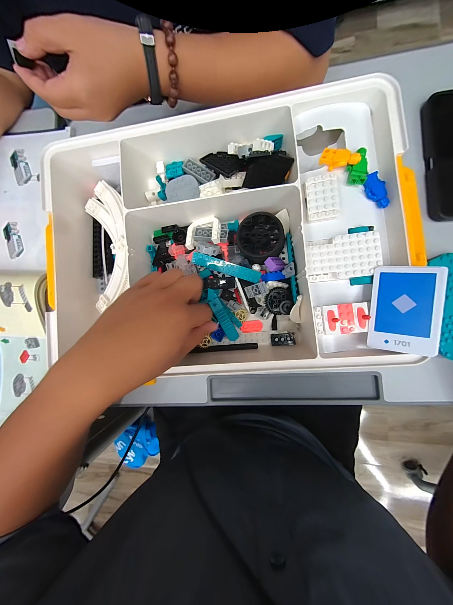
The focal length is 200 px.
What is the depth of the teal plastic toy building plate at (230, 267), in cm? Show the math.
Edge pixels: (192, 257), (261, 279)
Physical span ≈ 9.7 cm
Span in the image = √((261 - 192)² + (279 - 257)²) = 72 px
Distance = focal length × physical span / span in the image = 200 × 9.7 / 72 = 26.9 cm
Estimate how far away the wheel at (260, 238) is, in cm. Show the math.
Edge pixels: (260, 211), (260, 264)
Physical span ≈ 7.0 cm
Span in the image = 264 - 211 = 53 px
Distance = focal length × physical span / span in the image = 200 × 7.0 / 53 = 26.4 cm
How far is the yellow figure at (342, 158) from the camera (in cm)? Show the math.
Edge pixels: (319, 159), (360, 161)
Physical span ≈ 4.5 cm
Span in the image = √((360 - 319)² + (161 - 159)²) = 41 px
Distance = focal length × physical span / span in the image = 200 × 4.5 / 41 = 22.0 cm
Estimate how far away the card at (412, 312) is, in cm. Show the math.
Edge pixels: (407, 266), (407, 354)
Physical span ≈ 8.8 cm
Span in the image = 354 - 266 = 88 px
Distance = focal length × physical span / span in the image = 200 × 8.8 / 88 = 20.0 cm
